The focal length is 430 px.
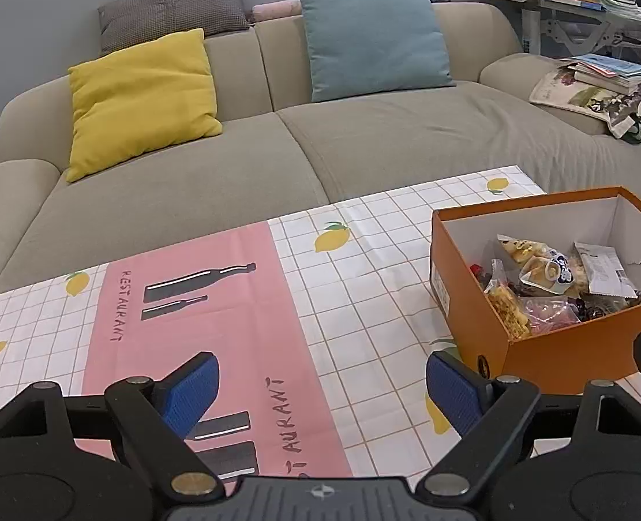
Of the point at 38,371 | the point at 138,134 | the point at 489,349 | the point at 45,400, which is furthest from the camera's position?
the point at 138,134

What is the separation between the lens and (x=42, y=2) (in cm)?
110.9

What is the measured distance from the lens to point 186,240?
74.6 cm

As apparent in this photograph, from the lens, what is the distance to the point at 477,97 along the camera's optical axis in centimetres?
110.5

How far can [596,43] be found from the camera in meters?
1.21

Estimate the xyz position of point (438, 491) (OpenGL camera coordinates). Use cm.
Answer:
(1.8, -3.6, -5.9)

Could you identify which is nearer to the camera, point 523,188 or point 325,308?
point 325,308

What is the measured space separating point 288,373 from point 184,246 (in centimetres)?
35.0

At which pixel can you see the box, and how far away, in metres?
(580, 362), 0.347 metres

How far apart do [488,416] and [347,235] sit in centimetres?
60.1

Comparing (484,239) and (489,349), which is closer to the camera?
(489,349)

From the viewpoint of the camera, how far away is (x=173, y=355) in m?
0.51

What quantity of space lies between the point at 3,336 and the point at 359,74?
114.8 cm

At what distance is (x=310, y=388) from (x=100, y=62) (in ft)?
3.88

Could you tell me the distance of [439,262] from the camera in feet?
1.63

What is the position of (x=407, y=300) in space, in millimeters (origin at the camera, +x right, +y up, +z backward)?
(112, -51, -544)

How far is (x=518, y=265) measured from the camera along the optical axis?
47.2cm

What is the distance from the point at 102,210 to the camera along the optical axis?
0.86 m
